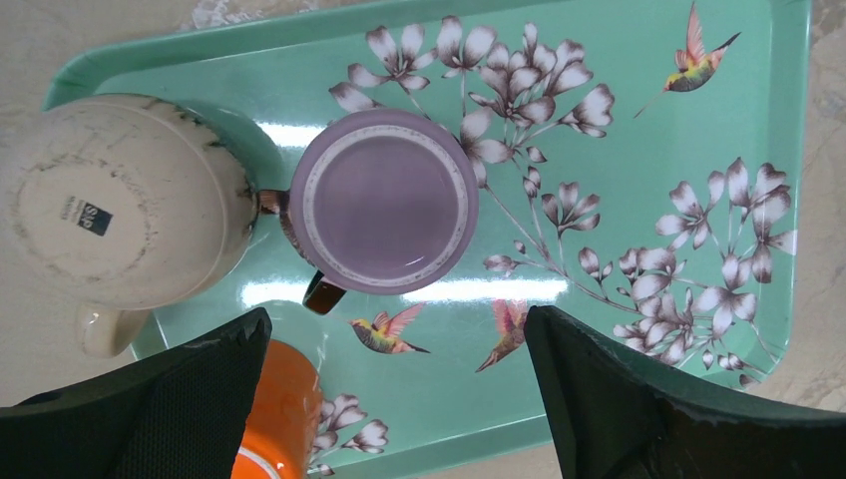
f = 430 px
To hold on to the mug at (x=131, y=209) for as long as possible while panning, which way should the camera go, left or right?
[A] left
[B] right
[A]
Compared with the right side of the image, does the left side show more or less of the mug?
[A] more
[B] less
[A]
